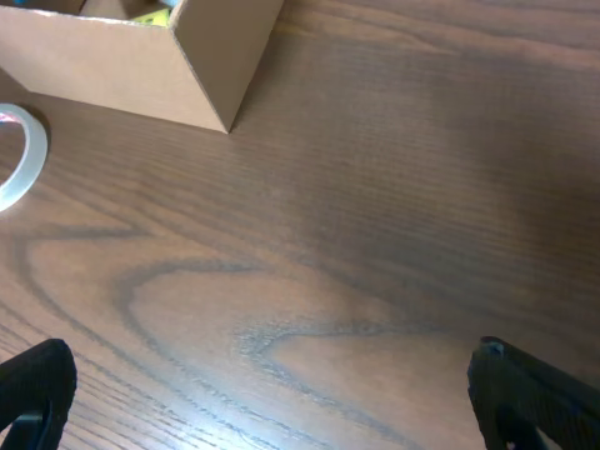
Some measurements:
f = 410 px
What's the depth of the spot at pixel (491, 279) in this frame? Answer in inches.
9 in
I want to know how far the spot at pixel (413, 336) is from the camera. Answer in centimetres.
23 cm
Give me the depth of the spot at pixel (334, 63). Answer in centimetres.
29 cm
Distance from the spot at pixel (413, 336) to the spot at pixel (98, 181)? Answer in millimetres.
238 mm
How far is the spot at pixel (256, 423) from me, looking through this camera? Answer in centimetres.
22 cm
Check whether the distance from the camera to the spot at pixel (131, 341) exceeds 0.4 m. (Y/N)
N
